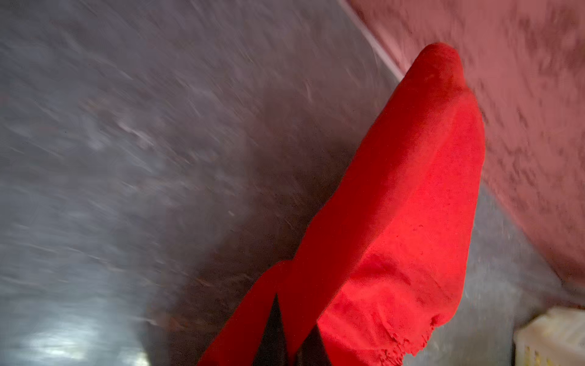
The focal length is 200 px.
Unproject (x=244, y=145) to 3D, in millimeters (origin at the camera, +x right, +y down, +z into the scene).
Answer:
(-38, -28, 171)

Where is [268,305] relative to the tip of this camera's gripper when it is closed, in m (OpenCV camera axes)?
(-0.009, 0.003, 0.002)

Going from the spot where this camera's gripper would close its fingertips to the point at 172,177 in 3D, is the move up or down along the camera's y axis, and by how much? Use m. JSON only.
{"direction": "up", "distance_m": 0.054}

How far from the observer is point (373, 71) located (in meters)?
0.227

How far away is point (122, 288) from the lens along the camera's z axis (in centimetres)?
14.0

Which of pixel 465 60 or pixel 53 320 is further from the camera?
pixel 465 60

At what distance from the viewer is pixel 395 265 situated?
177 mm

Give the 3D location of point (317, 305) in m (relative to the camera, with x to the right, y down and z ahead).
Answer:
(0.009, 0.041, 0.072)

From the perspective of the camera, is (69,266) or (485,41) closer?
(69,266)

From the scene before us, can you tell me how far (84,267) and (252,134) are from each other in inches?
5.50

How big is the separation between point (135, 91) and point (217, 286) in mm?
146

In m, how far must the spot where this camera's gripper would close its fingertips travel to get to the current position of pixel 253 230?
0.089

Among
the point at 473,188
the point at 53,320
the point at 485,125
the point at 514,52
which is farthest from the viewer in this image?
the point at 485,125

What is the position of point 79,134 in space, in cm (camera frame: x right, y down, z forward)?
(-13.2, -2.7, 12.8)

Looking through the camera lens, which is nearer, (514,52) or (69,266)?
(69,266)

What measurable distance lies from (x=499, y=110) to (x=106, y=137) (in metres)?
0.393

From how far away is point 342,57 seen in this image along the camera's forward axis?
0.209 metres

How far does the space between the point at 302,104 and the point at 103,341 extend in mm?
222

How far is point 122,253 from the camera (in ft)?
0.456

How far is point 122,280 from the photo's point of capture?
0.140m

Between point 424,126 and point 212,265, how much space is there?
167 millimetres

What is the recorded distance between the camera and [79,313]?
0.430 ft

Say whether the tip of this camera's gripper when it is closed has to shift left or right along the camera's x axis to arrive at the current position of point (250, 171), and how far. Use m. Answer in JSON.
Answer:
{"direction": "left", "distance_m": 0.033}

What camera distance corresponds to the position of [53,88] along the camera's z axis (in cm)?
12.2

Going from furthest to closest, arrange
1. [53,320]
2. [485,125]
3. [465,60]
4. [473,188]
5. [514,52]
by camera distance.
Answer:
[485,125]
[465,60]
[514,52]
[473,188]
[53,320]

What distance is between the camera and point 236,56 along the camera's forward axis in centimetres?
16.5

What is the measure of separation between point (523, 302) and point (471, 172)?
489 mm
